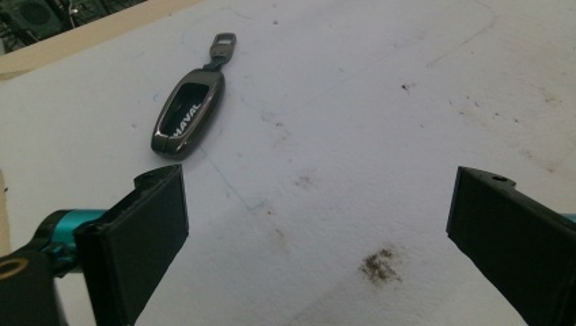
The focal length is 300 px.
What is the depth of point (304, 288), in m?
0.164
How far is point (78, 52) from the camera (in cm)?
30.0
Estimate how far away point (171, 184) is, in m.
0.088
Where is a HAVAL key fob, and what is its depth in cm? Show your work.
Location: (190, 106)
Edges: (178, 84), (218, 106)
Apparent size = sqrt((218 - 178)**2 + (106 - 84)**2) = 46 px
Actual size ~ 3.8 cm
Distance from the camera = focal length * actual size / apparent size = 300 * 3.8 / 46 = 24.8 cm
